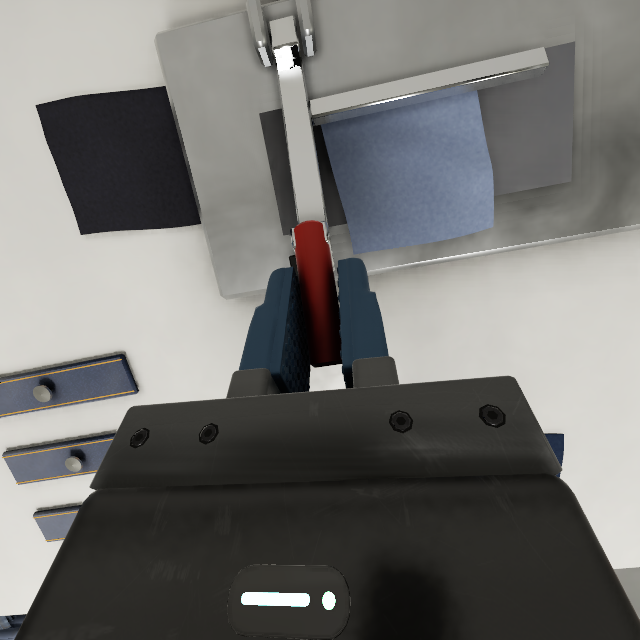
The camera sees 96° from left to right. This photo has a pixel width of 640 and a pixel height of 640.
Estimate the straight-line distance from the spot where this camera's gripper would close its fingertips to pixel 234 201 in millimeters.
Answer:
125

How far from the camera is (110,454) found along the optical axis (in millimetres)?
67

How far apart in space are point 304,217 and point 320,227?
42 millimetres

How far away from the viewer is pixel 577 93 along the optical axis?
0.600ft

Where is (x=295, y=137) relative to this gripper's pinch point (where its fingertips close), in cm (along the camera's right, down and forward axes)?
(-1.6, -9.3, 3.4)

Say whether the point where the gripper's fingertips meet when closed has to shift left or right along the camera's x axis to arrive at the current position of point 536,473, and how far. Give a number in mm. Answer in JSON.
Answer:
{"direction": "right", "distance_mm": 36}

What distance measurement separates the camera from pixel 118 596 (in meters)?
0.048

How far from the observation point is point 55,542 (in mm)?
339

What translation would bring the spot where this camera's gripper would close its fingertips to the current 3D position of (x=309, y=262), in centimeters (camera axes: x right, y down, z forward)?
(-0.6, -1.2, -1.6)

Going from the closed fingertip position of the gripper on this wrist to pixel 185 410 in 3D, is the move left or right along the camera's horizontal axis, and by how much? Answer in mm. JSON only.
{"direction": "left", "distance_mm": 35}

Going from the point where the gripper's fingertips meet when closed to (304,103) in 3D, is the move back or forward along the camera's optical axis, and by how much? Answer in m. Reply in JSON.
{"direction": "forward", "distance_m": 0.036}

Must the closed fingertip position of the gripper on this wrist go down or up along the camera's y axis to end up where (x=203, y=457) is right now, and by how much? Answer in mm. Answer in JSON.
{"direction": "down", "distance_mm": 41}

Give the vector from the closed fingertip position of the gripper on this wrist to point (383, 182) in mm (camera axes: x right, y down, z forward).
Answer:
(42, -84, 68)

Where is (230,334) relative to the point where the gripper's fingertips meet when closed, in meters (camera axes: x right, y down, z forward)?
(-0.084, 0.024, 0.134)

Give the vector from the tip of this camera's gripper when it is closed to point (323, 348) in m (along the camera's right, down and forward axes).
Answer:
(0.000, 0.022, -0.021)

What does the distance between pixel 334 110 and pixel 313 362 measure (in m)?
0.146

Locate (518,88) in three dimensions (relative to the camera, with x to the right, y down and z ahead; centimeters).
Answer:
(12.6, -14.7, 18.3)

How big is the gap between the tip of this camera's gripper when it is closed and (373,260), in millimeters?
97

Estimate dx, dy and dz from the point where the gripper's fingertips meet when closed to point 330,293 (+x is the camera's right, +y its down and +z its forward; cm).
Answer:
(0.3, 0.0, -1.7)
